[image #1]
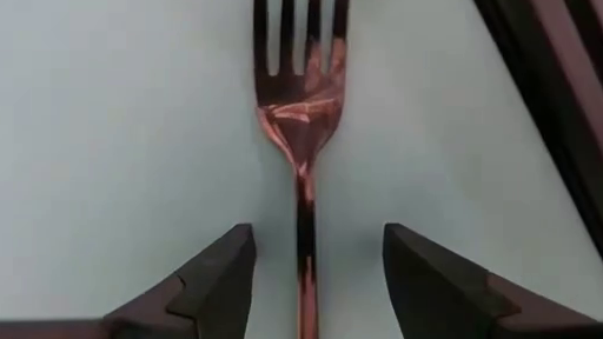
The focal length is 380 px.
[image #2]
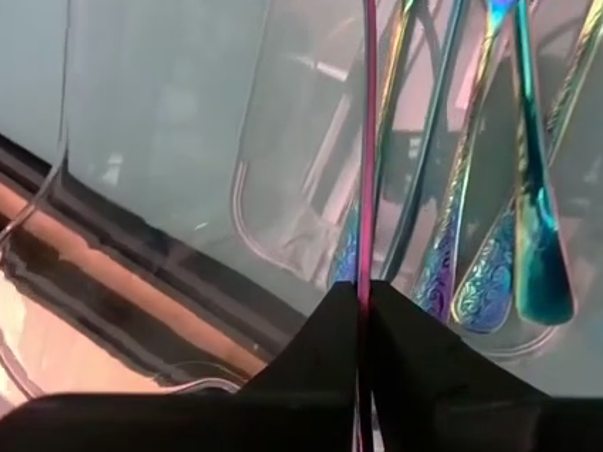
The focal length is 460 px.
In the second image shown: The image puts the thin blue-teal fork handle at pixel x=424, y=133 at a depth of 16.5 cm.
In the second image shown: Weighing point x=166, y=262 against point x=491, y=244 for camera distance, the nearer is point x=491, y=244.
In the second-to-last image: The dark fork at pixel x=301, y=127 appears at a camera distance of 10.4 cm.
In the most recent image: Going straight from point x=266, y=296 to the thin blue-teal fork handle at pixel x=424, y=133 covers 10.3 cm.
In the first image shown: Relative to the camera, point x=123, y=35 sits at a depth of 9.8 cm.
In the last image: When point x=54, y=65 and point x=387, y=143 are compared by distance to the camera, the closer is point x=387, y=143.
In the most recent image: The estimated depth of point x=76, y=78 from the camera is 22.8 cm.
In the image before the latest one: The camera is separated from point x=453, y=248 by 11.6 cm.
